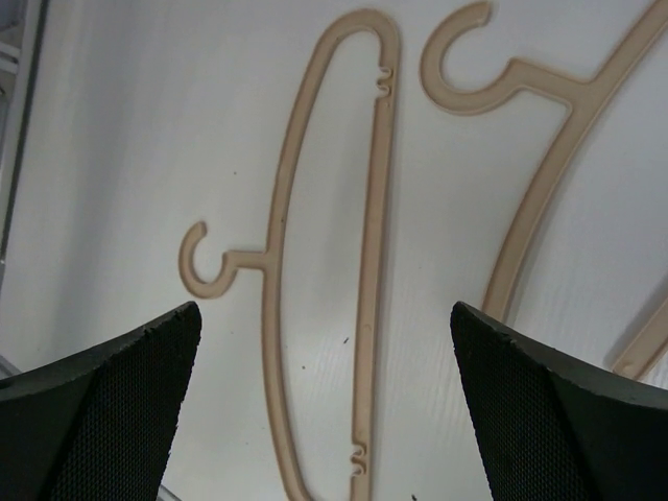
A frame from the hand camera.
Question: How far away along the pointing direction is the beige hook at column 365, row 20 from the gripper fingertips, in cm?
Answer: Around 28.1 centimetres

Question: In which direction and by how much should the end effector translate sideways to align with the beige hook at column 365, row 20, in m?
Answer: Right by 0.031 metres

